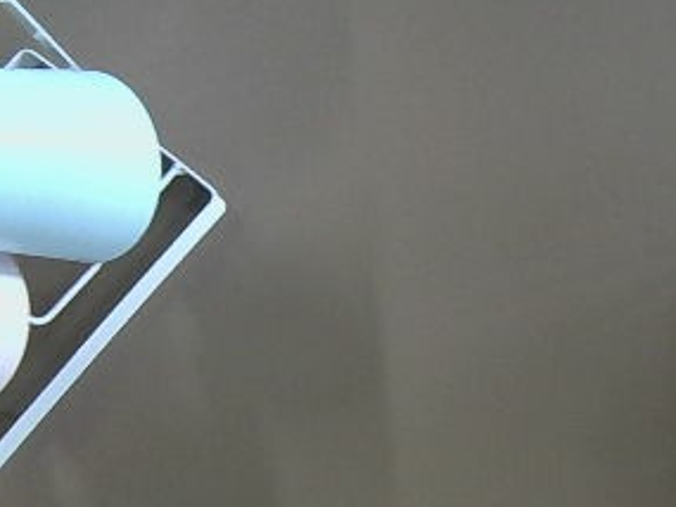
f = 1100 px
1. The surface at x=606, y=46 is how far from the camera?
I'd say 52.9 cm.
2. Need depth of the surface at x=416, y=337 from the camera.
Estimated at 50.0 cm.
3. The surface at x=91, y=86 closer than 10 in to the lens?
no
